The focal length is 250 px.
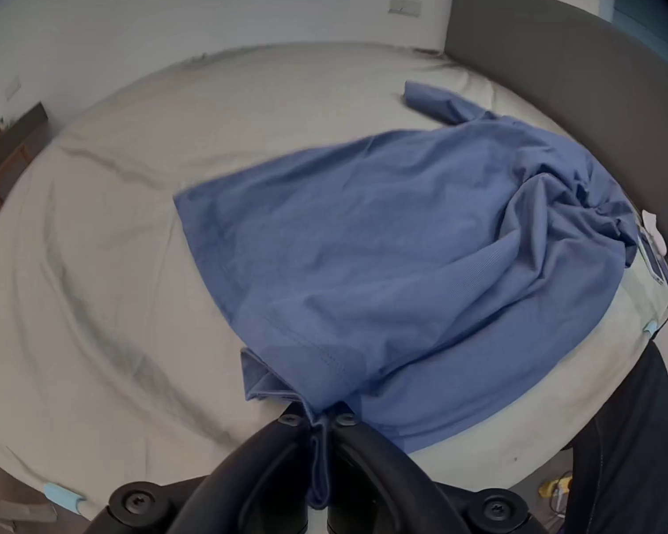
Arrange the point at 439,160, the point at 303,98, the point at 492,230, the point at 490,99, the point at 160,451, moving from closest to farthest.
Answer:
the point at 160,451 → the point at 492,230 → the point at 439,160 → the point at 303,98 → the point at 490,99

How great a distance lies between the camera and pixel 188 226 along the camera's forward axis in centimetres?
19.8

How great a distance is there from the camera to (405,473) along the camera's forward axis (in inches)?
2.03

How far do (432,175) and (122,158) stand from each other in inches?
18.12

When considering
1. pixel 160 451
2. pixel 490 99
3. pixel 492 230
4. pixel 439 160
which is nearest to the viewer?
pixel 160 451

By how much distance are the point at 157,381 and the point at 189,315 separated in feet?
0.188

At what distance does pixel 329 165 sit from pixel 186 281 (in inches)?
6.62

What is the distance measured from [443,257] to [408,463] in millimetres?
161

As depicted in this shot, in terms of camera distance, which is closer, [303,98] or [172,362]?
[172,362]

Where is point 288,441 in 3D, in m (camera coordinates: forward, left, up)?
(0.069, 0.015, -0.057)

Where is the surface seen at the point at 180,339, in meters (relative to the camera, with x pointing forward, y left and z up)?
(0.158, 0.114, -0.052)

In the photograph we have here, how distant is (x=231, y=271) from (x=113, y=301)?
12.4cm

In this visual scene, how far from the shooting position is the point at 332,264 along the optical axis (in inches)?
7.11

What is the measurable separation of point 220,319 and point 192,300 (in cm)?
3.1

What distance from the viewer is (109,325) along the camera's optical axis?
0.156 meters

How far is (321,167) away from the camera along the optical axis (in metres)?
0.233

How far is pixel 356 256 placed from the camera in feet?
0.608

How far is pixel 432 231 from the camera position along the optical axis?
0.199 m

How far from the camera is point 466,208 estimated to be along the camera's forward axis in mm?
213

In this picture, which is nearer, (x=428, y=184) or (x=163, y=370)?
(x=163, y=370)

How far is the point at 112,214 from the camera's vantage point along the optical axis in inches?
8.85

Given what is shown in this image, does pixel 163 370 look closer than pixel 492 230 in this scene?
Yes

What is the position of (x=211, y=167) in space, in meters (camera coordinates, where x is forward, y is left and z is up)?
(0.261, 0.142, 0.120)
